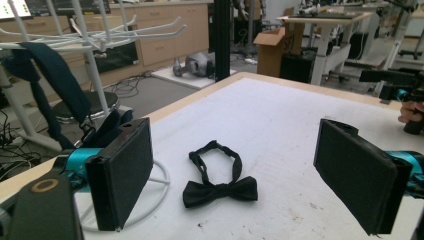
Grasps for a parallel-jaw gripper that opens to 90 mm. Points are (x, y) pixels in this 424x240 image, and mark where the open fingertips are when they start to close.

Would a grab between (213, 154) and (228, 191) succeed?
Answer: No

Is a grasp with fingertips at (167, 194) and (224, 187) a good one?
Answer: No

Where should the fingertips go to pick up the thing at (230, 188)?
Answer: [[190, 173], [248, 168]]

